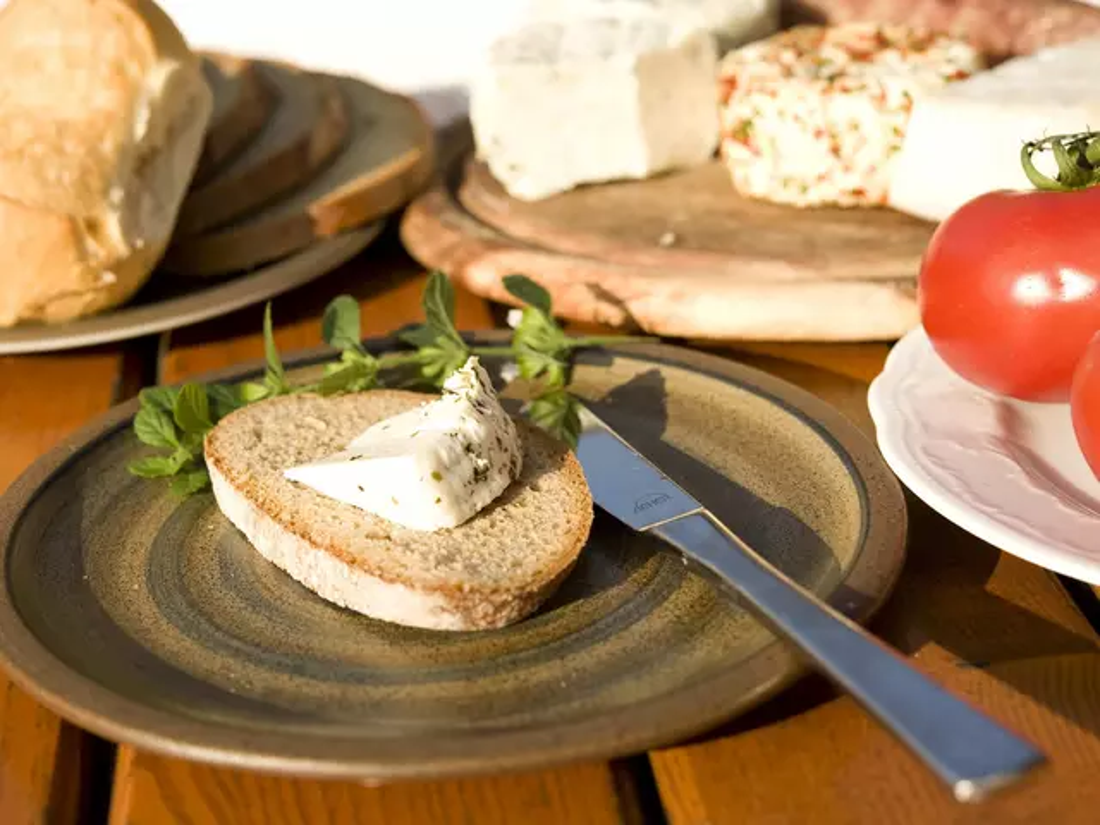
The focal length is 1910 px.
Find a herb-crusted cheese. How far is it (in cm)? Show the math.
Location: (831, 109)
Edges: (724, 160), (965, 43)
Size in pixels = sqrt((965 - 724)^2 + (160 - 43)^2) = 268 px
Physical size ≈ 10.3 cm
Distance = focal length * physical size / size in pixels = 1910 * 10.3 / 268 = 73.4 cm
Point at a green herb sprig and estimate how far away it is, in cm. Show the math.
Location: (366, 370)
Edges: (134, 427), (645, 339)
Size in pixels = sqrt((645 - 134)^2 + (427 - 339)^2) = 519 px
Physical size ≈ 16.2 cm
Distance = focal length * physical size / size in pixels = 1910 * 16.2 / 519 = 59.6 cm
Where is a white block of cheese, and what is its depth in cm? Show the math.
Location: (593, 102)
Edges: (471, 121), (714, 85)
Size in pixels = sqrt((714 - 471)^2 + (121 - 85)^2) = 246 px
Physical size ≈ 10.0 cm
Distance = focal length * physical size / size in pixels = 1910 * 10.0 / 246 = 77.6 cm
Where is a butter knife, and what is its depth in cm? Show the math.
Location: (808, 621)
Edges: (578, 442), (1011, 782)
Size in pixels = sqrt((1011 - 578)^2 + (782 - 442)^2) = 551 px
Physical size ≈ 12.5 cm
Distance = focal length * physical size / size in pixels = 1910 * 12.5 / 551 = 43.3 cm
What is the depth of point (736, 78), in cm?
77.0
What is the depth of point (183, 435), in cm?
56.6
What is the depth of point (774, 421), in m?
0.56
